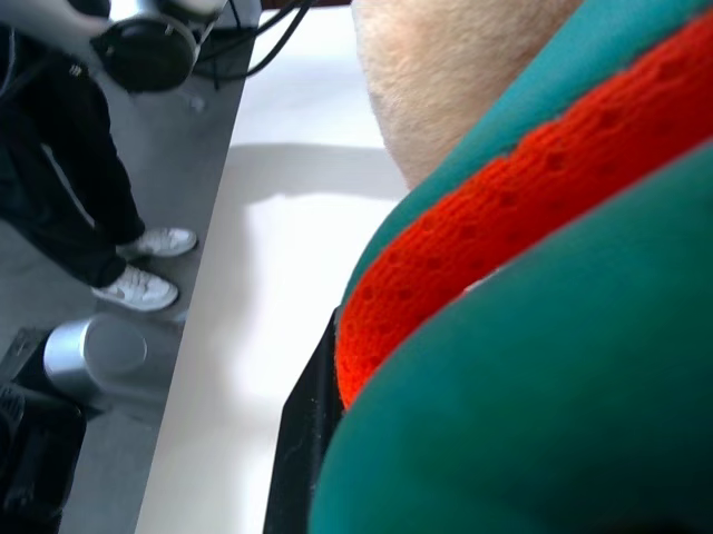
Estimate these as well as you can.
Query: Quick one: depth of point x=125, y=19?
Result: 29.1 cm.
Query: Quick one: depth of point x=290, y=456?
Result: 6.9 cm.
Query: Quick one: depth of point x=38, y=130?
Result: 87.6 cm.
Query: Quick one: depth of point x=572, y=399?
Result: 5.4 cm.
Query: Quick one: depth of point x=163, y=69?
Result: 32.0 cm.
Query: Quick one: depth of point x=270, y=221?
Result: 36.3 cm.
